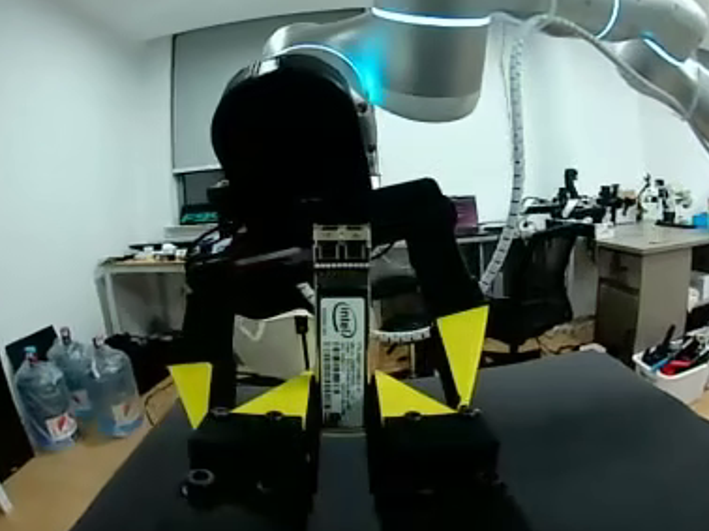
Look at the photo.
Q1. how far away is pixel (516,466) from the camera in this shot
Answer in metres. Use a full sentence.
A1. In this image, the depth of pixel (516,466) is roughly 0.348m.

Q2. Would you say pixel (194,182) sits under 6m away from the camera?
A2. yes

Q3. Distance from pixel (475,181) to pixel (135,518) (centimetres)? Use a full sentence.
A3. The distance separating pixel (135,518) and pixel (475,181) is roughly 294.8cm.

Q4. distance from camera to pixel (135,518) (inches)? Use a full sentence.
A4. Pixel (135,518) is at a depth of 11.0in.

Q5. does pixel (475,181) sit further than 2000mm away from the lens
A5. yes

